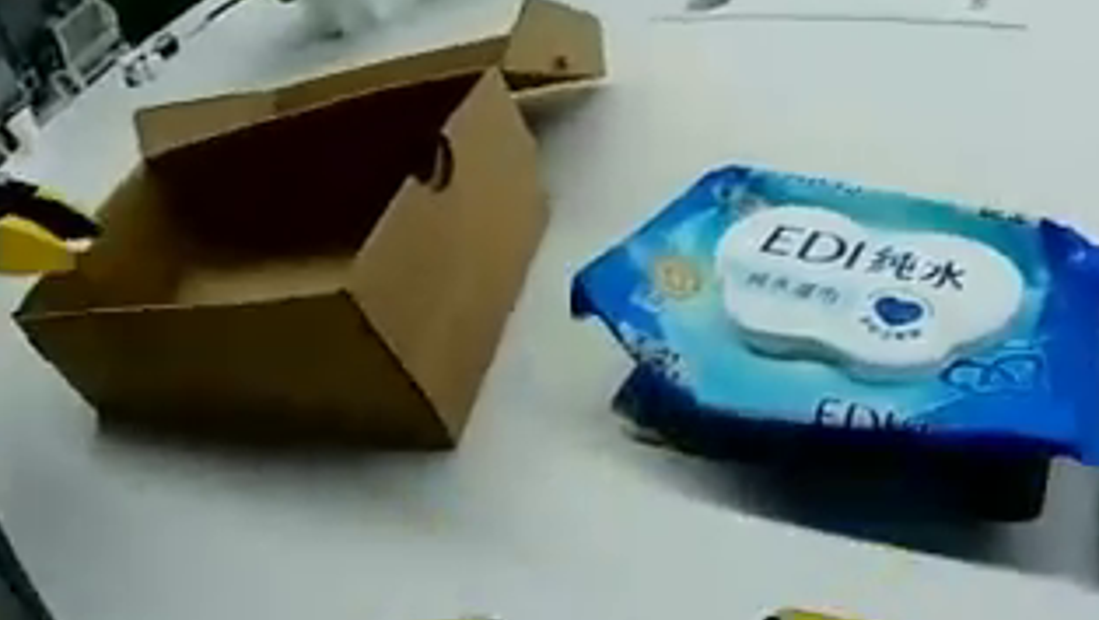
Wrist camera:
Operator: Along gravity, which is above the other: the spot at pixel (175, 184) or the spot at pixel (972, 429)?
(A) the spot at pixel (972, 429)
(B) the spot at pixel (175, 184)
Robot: B
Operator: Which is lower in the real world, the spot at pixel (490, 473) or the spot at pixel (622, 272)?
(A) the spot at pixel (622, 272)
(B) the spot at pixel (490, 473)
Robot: B
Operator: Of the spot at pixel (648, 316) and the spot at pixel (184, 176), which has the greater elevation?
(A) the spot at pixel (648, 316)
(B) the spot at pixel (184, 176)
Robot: B
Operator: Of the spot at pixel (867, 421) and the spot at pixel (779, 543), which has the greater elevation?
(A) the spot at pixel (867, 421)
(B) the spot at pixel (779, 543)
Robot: A
